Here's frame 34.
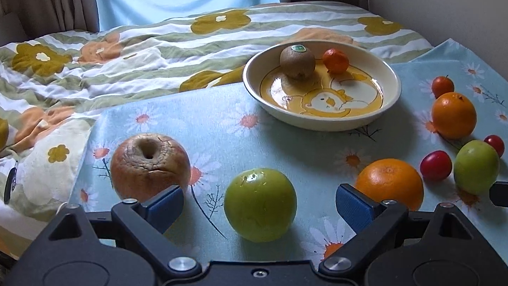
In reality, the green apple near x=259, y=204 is 5.3 centimeters wide.
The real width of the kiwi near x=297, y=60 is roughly 4.9 centimeters.
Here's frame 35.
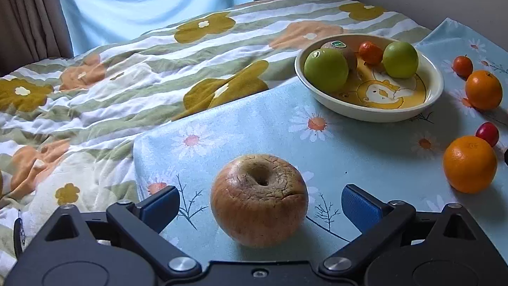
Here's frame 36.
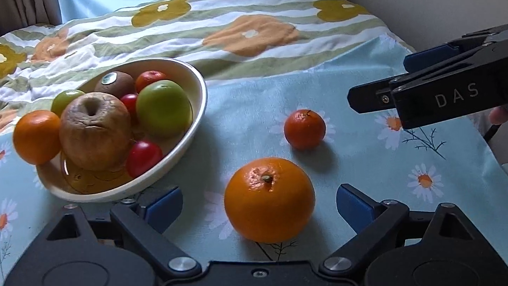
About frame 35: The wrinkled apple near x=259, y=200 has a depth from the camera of 16.5 centimeters.
